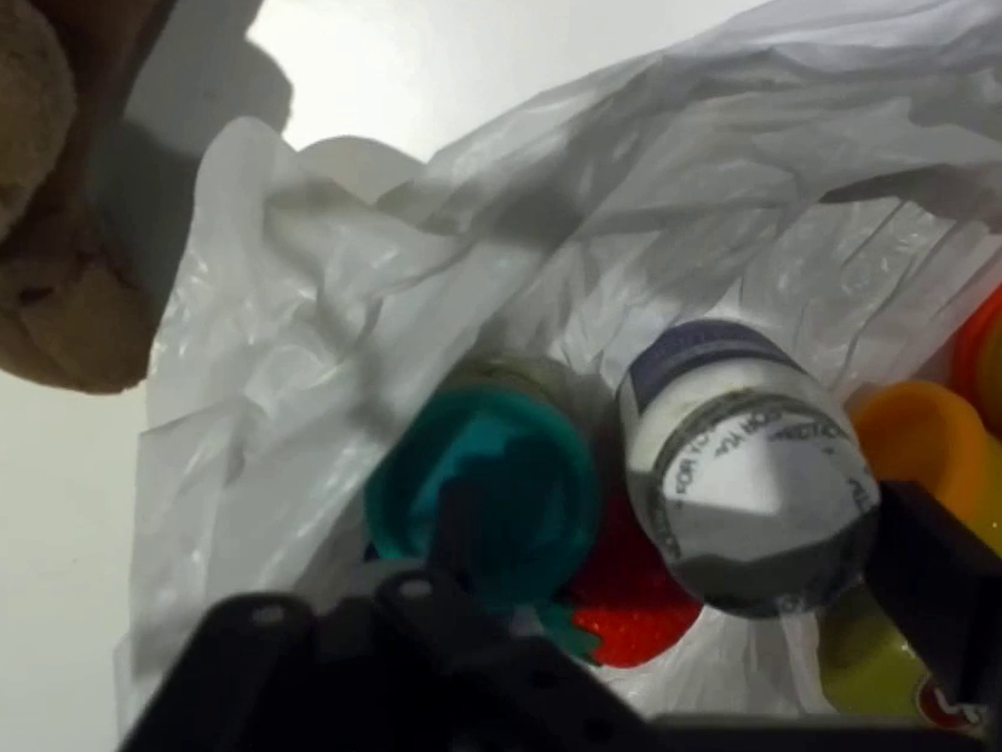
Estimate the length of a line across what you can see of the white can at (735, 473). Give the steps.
True size ≈ 4.0 cm
Opposite edges: (647, 535), (834, 404)
Size in pixels = sqrt((834 - 647)^2 + (535 - 404)^2) = 228 px
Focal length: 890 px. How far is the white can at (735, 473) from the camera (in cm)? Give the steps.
Depth = focal length * true size / size in pixels = 890 * 4.0 / 228 = 15.6 cm
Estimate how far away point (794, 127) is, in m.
0.18
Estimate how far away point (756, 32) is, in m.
0.17
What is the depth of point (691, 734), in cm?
9.4
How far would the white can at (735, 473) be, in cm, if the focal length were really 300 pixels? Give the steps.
Depth = focal length * true size / size in pixels = 300 * 4.0 / 228 = 5.3 cm
